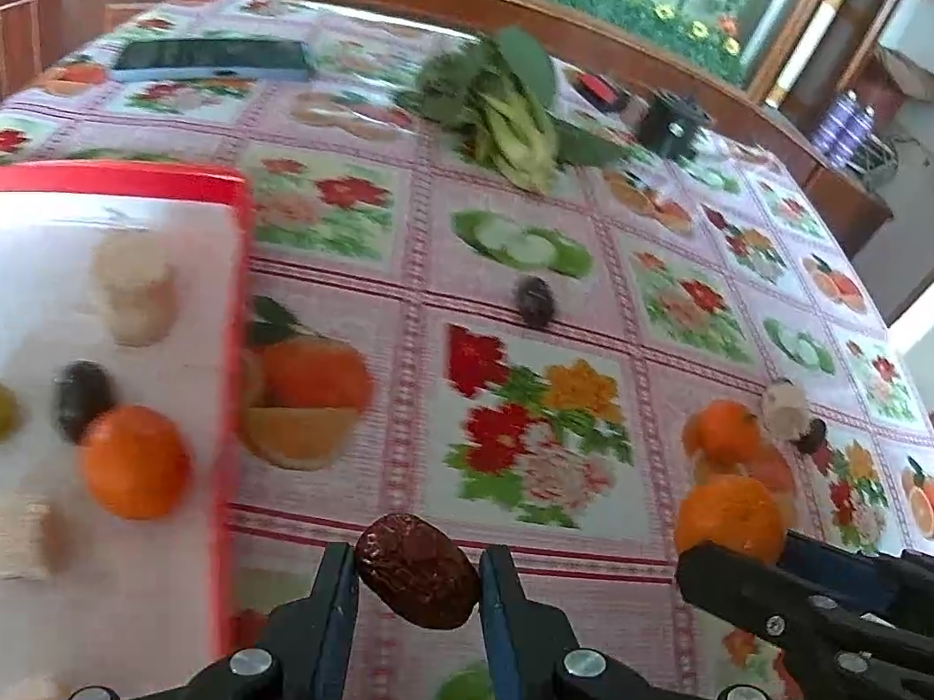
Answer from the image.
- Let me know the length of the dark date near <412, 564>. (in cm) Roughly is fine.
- 3cm
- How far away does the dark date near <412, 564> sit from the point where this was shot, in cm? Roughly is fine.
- 11cm
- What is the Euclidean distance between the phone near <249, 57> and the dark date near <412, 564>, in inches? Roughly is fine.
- 16in
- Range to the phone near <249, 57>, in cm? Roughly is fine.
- 35cm
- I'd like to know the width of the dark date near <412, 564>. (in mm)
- 20mm
